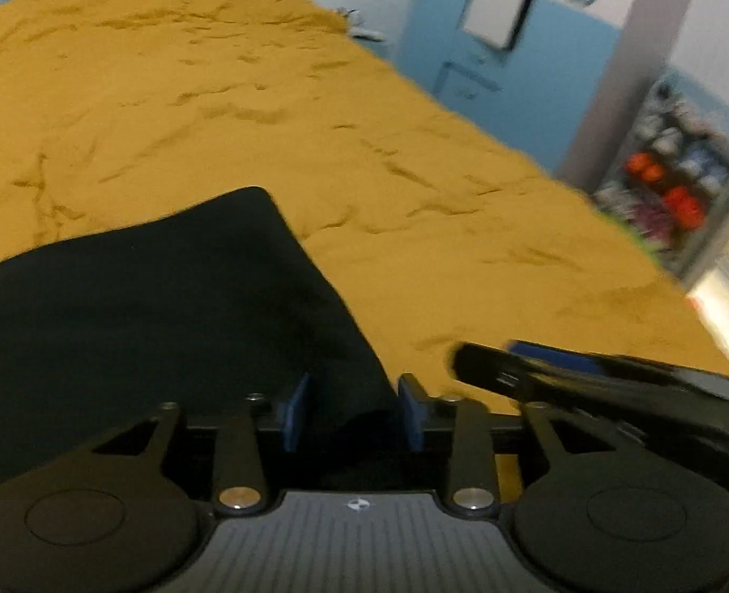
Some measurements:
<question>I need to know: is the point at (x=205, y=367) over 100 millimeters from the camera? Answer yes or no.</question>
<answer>Yes.</answer>
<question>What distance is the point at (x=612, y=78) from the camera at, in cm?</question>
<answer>106.3 centimeters.</answer>
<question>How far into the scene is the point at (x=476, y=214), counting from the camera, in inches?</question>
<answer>16.1 inches.</answer>
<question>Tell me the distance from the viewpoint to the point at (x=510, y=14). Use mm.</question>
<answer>1212 millimeters.</answer>
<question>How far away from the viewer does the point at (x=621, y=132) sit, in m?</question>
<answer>1.320 meters.</answer>
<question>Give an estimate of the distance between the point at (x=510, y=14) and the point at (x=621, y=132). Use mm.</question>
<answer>662 millimeters.</answer>
